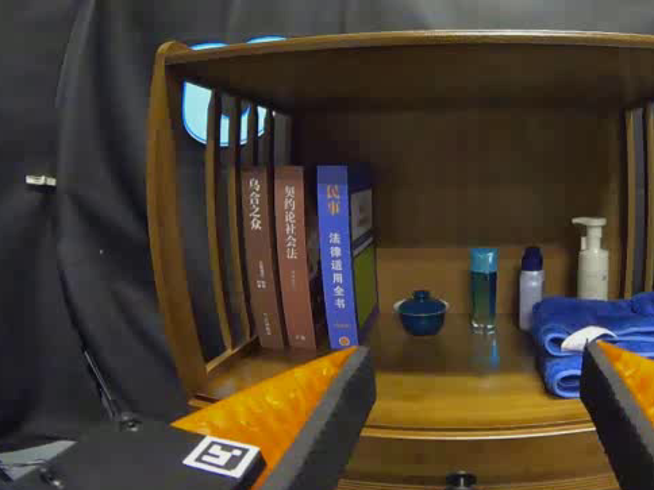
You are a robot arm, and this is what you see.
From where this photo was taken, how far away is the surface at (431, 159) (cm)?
approx. 65.9 cm
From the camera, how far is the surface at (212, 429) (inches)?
approx. 3.9 in
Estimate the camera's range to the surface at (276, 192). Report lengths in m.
approx. 0.542 m
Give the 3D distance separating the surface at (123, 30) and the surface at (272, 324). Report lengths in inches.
approx. 45.0 in
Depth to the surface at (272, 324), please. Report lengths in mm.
approx. 566 mm
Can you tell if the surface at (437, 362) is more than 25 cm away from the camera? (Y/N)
Y
